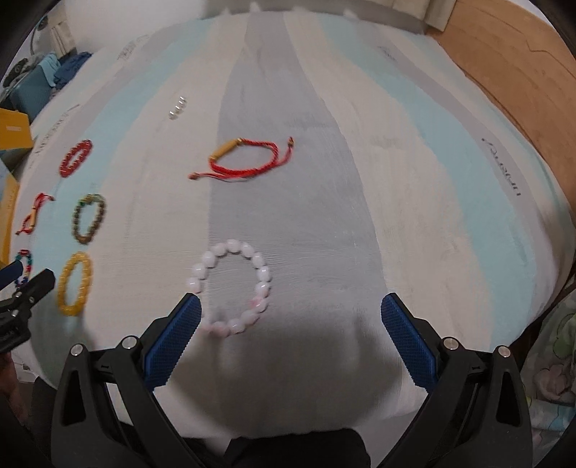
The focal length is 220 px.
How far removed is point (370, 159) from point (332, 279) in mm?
147

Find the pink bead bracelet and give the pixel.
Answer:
(232, 292)

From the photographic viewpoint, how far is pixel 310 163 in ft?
0.715

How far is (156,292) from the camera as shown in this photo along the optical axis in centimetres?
15.0

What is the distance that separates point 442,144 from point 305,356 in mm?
345

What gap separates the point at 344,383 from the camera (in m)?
0.135

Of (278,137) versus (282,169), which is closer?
(282,169)

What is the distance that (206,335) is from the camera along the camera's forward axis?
5.56 inches

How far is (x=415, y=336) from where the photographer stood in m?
0.072

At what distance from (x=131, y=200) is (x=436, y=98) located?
0.614m

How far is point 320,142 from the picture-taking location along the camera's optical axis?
0.768ft

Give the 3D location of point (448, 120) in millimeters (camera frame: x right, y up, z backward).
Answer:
(304, 224, -314)

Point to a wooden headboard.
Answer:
(522, 61)

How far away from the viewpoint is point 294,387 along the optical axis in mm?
132

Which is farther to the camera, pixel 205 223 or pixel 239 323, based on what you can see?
pixel 205 223

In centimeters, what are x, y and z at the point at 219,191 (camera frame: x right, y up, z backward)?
(-6.9, 4.0, -19.3)

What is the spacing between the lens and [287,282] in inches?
6.49

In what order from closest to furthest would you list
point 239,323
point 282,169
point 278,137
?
point 239,323, point 282,169, point 278,137

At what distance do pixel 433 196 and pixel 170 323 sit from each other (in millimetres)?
269
